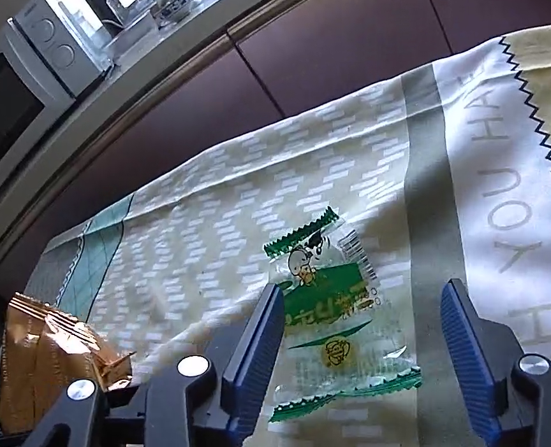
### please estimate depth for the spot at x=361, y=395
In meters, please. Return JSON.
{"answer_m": 0.126}

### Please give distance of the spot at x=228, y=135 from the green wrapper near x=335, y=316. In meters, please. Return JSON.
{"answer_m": 0.544}

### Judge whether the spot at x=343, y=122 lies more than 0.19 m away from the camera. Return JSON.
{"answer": true}

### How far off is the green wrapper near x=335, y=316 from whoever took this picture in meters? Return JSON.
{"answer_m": 0.140}

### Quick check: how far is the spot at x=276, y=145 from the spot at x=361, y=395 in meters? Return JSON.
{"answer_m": 0.189}

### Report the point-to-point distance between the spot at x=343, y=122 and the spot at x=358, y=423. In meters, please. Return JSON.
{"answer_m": 0.183}

